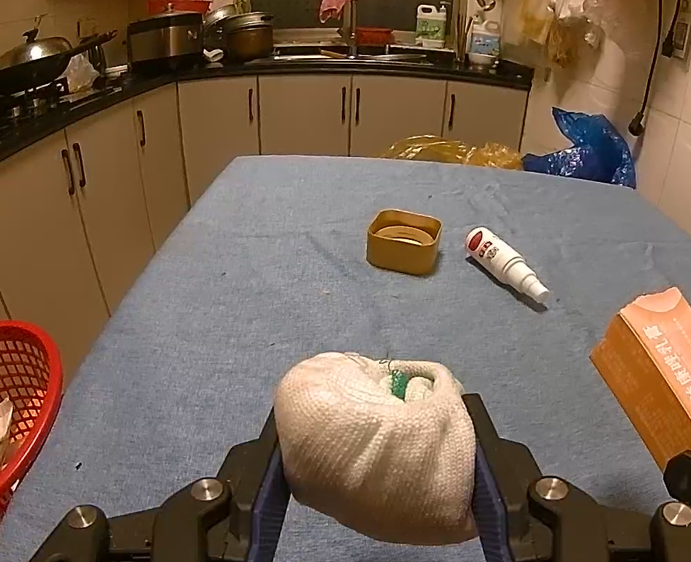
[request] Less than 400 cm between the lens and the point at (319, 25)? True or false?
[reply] true
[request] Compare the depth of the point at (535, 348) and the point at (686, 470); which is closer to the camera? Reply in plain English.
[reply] Going with the point at (686, 470).
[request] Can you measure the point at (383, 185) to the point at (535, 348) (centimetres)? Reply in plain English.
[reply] Straight line: 33.4 cm.
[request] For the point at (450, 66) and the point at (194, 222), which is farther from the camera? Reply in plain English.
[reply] the point at (450, 66)
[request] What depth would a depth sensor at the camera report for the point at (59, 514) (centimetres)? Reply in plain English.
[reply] Its depth is about 17.0 cm.
